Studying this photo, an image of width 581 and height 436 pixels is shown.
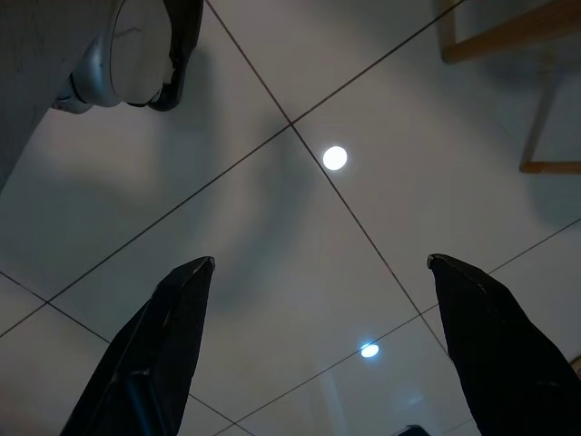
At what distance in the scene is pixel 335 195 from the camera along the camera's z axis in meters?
0.665

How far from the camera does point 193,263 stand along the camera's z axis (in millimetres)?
102

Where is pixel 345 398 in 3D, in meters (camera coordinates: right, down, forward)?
(0.138, 0.451, 0.898)

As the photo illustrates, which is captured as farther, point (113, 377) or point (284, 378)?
point (284, 378)

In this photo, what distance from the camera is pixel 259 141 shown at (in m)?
0.600

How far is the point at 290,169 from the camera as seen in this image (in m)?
0.629

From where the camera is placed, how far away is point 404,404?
93.4 cm

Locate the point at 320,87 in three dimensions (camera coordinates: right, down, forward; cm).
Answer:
(4.8, -19.8, 57.7)

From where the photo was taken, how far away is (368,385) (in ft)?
2.926

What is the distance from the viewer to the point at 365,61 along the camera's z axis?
567 millimetres

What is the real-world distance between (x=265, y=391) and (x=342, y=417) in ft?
0.734

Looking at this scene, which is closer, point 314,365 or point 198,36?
point 198,36

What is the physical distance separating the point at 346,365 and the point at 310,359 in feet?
0.292

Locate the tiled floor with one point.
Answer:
(300,209)

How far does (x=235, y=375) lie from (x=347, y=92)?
64.7 cm

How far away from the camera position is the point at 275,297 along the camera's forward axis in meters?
0.767

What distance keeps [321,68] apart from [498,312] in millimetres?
544

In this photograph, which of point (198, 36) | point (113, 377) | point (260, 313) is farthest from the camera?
point (260, 313)
